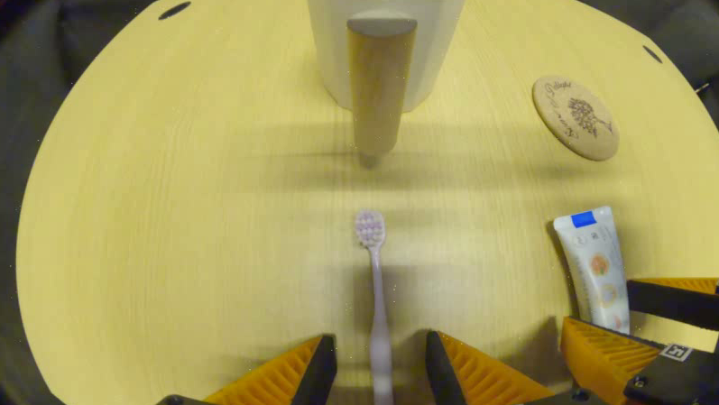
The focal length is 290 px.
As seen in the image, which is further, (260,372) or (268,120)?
(268,120)

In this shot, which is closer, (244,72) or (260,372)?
(260,372)

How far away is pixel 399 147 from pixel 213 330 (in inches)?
6.28

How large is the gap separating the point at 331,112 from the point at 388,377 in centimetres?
17.2

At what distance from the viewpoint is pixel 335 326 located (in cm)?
13.4

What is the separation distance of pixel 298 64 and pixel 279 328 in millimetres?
192

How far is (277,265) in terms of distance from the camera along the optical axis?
0.471 feet

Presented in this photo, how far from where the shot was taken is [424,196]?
0.500ft

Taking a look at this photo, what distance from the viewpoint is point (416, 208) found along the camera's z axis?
0.493 feet

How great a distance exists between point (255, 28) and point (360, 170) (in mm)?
181

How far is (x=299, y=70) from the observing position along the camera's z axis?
0.588ft

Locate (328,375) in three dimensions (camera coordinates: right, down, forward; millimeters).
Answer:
(-15, 91, 112)

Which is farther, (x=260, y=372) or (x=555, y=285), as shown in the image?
(x=555, y=285)

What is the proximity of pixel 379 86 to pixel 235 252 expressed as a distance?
119 mm

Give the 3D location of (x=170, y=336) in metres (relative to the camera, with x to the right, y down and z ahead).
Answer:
(-0.117, 0.090, 0.131)

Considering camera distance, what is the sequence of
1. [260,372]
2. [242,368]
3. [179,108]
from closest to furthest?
[260,372] → [242,368] → [179,108]

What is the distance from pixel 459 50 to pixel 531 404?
0.790ft

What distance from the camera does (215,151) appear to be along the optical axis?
164 millimetres

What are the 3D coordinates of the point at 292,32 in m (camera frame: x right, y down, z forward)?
(-0.054, -0.156, 0.191)

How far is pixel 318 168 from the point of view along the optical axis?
0.158 m

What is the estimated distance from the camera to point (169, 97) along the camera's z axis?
0.178 m

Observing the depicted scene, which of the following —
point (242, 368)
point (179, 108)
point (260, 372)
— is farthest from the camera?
point (179, 108)

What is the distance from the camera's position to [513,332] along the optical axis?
5.02 inches
